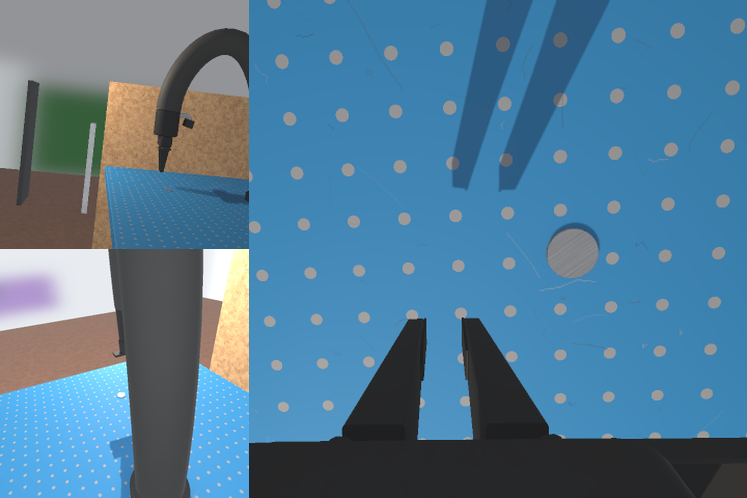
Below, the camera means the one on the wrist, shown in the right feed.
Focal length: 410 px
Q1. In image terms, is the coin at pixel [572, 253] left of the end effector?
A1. No

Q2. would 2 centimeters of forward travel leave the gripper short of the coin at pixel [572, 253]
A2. Yes

